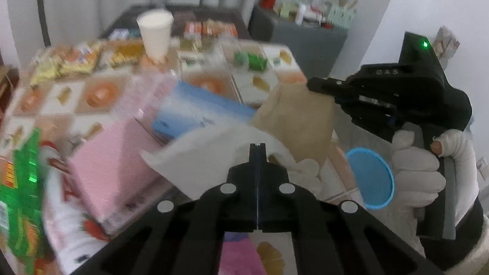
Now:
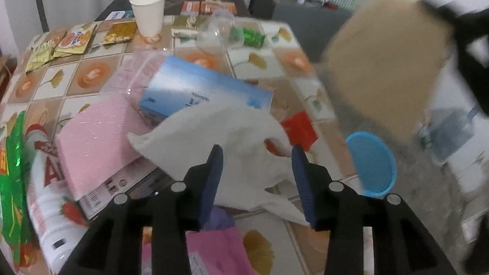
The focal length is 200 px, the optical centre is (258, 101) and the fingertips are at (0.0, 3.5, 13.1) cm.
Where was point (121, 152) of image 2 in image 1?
[138, 171]
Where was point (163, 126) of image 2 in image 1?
[174, 144]
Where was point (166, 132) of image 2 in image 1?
[178, 150]
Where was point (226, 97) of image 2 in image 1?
[232, 120]
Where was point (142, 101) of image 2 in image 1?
[155, 125]
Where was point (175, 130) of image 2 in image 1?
[186, 148]
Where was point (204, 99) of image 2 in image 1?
[212, 123]
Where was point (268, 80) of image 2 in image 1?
[271, 103]
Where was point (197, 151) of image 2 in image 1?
[207, 169]
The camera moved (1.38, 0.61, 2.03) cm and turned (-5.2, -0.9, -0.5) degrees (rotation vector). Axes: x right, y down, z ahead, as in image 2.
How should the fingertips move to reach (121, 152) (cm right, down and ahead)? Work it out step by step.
In image 1: (138, 171)
Lens distortion: too large to triangulate
Estimated depth ≈ 15.7 cm
Right of the camera ≈ -13.4 cm
Down from the camera ≈ 5.0 cm
From the fingertips = (right, down, depth) - fingertips = (-13.4, 5.0, 15.7) - (0.0, 3.5, 13.1) = (-13.4, 1.5, 2.6) cm
Between the fingers? no
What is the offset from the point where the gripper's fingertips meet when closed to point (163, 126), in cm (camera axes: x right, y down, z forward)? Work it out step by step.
In image 1: (174, 144)
Lens distortion: too large to triangulate
Estimated depth ≈ 14.3 cm
Right of the camera ≈ -7.4 cm
Down from the camera ≈ 1.9 cm
From the fingertips = (right, down, depth) - fingertips = (-7.4, 1.9, 14.3) - (0.0, 3.5, 13.1) = (-7.4, -1.6, 1.2) cm
Between the fingers? no
